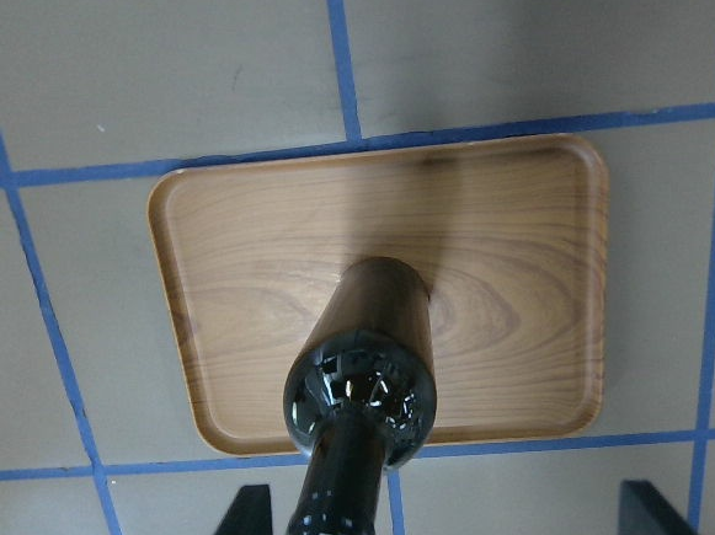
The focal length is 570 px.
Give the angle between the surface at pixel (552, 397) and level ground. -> 1 deg
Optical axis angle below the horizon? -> 73 deg
